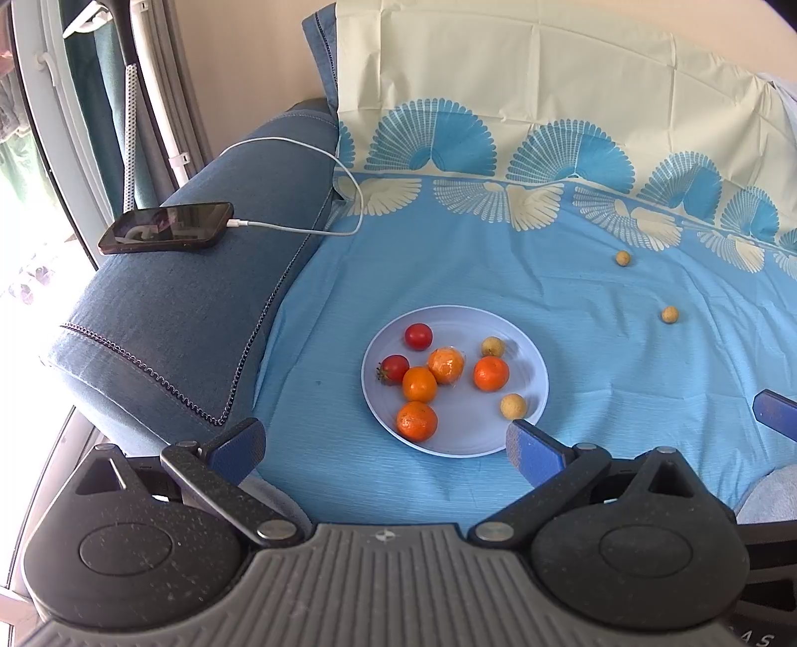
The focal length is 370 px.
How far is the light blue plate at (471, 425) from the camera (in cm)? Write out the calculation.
True size ≈ 19.7 cm
Edges: (361, 381), (548, 381)
Size in the image = 548 − 361 = 187 px
Distance from the camera = focal length × true size ÷ size in the image = 370 × 19.7 ÷ 187 = 39.0 cm
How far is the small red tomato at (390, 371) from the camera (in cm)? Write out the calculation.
True size ≈ 3.3 cm
Edges: (385, 383), (399, 355)
Size in the image = √((399 − 385)² + (383 − 355)²) = 31 px
Distance from the camera = focal length × true size ÷ size in the image = 370 × 3.3 ÷ 31 = 39.4 cm
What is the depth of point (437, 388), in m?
0.369
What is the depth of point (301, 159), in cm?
54.4
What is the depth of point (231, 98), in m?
0.812
